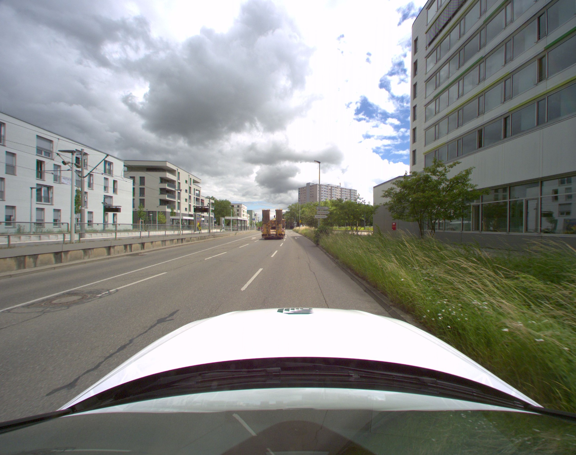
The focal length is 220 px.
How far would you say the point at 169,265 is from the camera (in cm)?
892

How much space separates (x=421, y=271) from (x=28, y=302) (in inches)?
314

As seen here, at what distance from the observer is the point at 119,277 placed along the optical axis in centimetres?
689

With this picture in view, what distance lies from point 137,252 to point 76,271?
5373 millimetres

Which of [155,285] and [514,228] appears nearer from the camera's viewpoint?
[155,285]

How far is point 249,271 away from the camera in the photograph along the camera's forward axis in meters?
7.56

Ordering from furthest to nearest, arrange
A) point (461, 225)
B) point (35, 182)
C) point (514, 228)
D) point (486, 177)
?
point (35, 182) > point (461, 225) > point (486, 177) > point (514, 228)

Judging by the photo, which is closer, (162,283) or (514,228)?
(162,283)

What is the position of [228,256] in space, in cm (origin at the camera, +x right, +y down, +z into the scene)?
(-338, 158, 1140)

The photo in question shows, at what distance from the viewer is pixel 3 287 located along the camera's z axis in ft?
18.8

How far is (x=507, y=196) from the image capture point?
38.9 ft

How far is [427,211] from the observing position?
8.49 metres

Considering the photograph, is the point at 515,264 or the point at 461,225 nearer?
the point at 515,264

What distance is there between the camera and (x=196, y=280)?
21.0 ft

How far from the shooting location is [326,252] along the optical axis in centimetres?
1171

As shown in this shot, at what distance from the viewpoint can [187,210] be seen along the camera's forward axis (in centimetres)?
6845

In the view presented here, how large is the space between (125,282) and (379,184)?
23835 mm

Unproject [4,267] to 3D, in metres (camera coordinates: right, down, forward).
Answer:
(-9.30, 1.32, 6.97)

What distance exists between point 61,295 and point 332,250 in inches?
345

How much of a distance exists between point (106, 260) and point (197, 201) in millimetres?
73270

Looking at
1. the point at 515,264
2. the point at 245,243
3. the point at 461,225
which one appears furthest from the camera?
the point at 245,243

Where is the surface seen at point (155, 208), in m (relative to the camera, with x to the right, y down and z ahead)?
(-35.52, -4.52, 55.84)

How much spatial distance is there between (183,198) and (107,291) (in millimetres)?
67856
